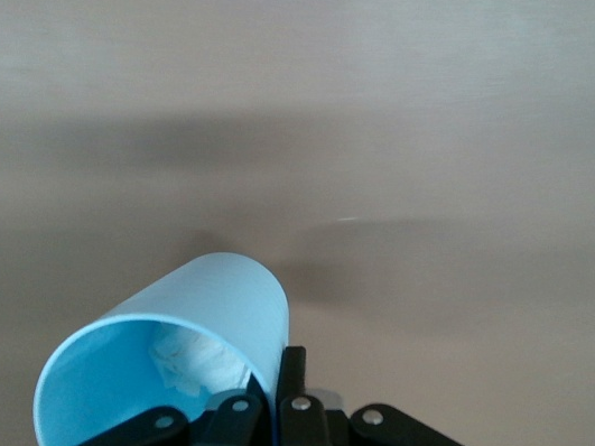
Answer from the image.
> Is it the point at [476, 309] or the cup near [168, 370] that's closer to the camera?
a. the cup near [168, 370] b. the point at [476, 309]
a
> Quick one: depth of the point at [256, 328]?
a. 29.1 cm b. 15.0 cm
b
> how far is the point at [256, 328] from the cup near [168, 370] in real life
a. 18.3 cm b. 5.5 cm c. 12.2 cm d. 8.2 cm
d
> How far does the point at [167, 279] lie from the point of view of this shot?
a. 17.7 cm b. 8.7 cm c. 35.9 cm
a
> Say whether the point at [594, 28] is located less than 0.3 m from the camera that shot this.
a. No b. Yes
b
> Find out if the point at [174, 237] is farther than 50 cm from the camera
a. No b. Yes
a
